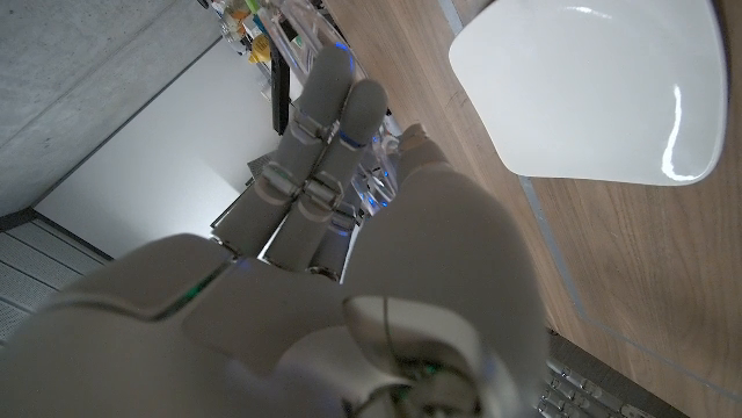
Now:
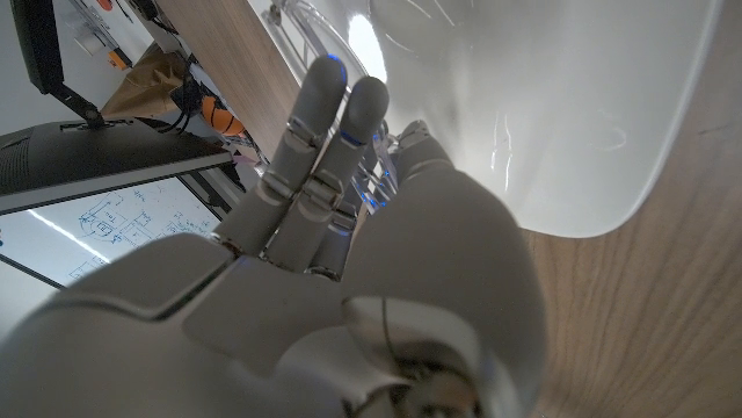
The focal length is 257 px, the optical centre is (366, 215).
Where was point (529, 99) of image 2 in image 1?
[643, 113]
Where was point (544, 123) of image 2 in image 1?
[654, 124]
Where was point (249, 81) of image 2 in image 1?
[428, 111]
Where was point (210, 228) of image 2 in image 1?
hidden
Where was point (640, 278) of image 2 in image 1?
out of view
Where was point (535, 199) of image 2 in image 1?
[654, 164]
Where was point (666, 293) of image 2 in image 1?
out of view
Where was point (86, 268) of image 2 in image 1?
hidden
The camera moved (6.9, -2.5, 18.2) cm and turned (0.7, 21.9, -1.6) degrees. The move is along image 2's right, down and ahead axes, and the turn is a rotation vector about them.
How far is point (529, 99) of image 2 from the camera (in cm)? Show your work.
Same point in image 1: (643, 113)
Lens distortion: small, but non-square pixels can throw off triangulation
Estimated depth ≈ 11.0 cm
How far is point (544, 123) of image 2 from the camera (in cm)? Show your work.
Same point in image 1: (654, 124)
Lens distortion: small, but non-square pixels can throw off triangulation
Estimated depth ≈ 11.2 cm
